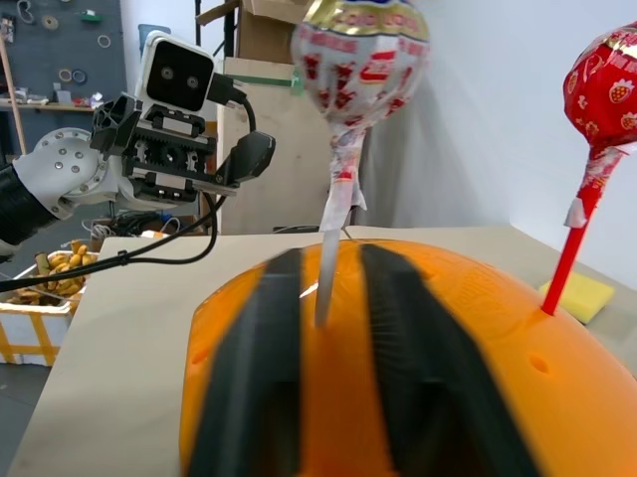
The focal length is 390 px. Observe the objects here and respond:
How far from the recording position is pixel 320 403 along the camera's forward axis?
3.44 inches

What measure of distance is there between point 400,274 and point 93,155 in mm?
290

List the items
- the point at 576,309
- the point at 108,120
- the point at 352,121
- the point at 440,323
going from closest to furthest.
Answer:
the point at 440,323 < the point at 352,121 < the point at 108,120 < the point at 576,309

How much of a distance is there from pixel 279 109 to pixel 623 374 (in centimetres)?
98.9

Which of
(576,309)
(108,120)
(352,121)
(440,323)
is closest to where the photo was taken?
(440,323)

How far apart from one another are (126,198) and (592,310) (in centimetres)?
60.2

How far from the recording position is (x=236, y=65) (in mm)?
948

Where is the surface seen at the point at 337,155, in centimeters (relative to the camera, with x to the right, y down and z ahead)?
(0.6, -2.1, 9.9)

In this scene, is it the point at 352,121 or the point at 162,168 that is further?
the point at 162,168

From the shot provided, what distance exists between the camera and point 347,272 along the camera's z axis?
0.357 feet

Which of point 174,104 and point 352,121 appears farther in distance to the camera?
point 174,104

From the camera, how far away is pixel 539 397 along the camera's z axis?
77 millimetres

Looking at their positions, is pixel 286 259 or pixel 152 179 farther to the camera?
pixel 152 179

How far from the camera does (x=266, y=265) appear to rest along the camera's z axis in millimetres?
85

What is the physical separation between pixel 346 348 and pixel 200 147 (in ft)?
0.695

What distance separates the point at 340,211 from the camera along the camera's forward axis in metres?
0.102

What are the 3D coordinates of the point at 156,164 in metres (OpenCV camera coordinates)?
(-0.100, -0.047, 0.253)

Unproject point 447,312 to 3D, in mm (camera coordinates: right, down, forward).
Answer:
(24, 13, 69)

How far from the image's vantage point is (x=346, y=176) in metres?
0.099

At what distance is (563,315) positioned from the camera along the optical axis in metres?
0.117

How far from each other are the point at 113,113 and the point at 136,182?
0.044m

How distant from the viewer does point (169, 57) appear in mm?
255

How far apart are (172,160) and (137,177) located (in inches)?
0.96
